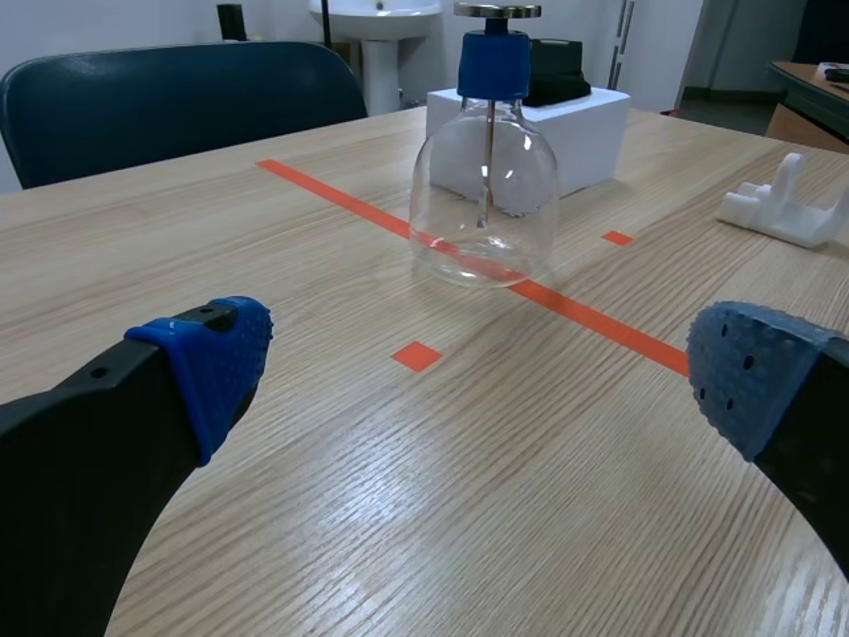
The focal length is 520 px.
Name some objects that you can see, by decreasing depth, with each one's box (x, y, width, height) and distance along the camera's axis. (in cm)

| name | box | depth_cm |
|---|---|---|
| dark blue chair | [0, 42, 366, 146] | 56.0 |
| white box | [427, 88, 203, 108] | 45.0 |
| black plastic object | [524, 40, 68, 67] | 43.8 |
| white plastic bracket | [719, 153, 130, 95] | 40.9 |
| clear glass pump bottle | [410, 4, 148, 283] | 28.8 |
| black plastic object | [755, 338, 94, 241] | 8.1 |

